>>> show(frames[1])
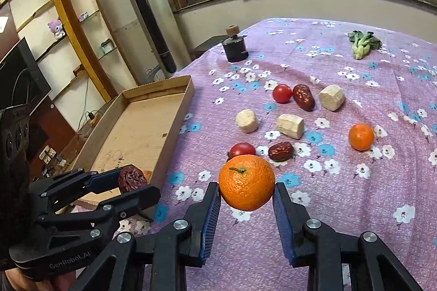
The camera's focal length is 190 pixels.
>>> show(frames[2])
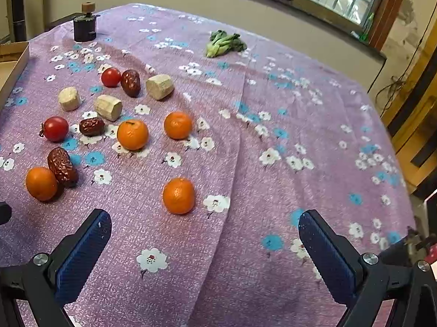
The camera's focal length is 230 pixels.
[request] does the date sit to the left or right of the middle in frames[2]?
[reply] left
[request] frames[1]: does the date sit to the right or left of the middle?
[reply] right
